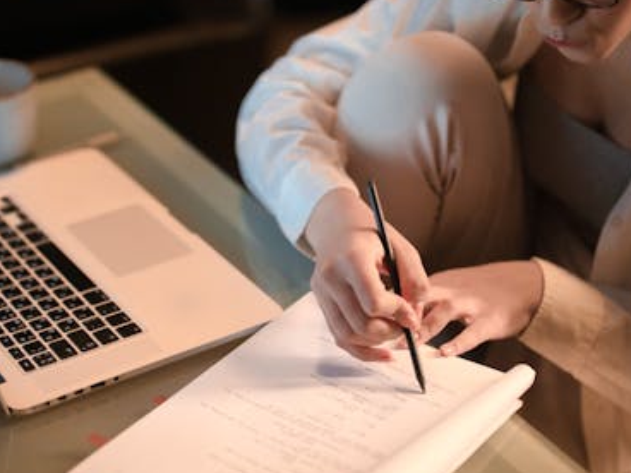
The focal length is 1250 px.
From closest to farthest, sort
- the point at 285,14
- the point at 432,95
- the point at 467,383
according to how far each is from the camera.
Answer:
the point at 467,383 → the point at 432,95 → the point at 285,14

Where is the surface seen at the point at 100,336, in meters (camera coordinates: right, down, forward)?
(-0.19, 0.09, 1.07)

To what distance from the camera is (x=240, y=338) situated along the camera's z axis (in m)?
1.08

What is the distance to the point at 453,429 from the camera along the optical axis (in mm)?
921

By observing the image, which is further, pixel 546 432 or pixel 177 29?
pixel 177 29

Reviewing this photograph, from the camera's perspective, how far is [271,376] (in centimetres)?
100

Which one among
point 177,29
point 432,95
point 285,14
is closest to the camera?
point 432,95

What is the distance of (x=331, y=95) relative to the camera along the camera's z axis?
1.32 m

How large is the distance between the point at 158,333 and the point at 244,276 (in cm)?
12

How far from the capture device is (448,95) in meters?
1.20

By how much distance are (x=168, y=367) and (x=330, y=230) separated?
182mm

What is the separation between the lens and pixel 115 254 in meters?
1.19

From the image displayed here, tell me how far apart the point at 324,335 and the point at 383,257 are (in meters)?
0.08

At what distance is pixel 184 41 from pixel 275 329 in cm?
86

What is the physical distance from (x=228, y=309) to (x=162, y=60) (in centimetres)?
78

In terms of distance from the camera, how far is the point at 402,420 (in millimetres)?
942

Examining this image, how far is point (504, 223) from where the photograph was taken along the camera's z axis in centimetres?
129

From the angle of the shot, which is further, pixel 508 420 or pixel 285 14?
pixel 285 14

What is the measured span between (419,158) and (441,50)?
0.36 ft

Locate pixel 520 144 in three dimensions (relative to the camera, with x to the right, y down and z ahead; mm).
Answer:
(225, -101, 1375)

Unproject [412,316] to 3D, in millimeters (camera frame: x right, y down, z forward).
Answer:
(75, 62, 976)

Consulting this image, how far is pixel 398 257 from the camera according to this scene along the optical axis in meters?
1.02

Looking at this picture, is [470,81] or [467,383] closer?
[467,383]
